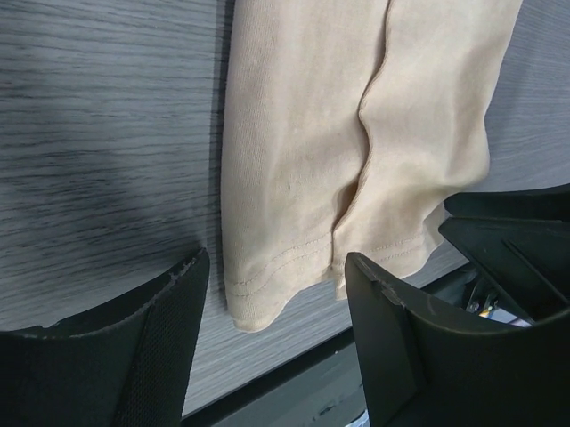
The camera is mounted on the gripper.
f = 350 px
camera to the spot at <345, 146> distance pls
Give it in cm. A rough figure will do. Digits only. 17
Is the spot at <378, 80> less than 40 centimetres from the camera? yep
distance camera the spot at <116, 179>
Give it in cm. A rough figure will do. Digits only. 12
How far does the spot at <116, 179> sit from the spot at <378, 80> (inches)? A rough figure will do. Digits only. 5
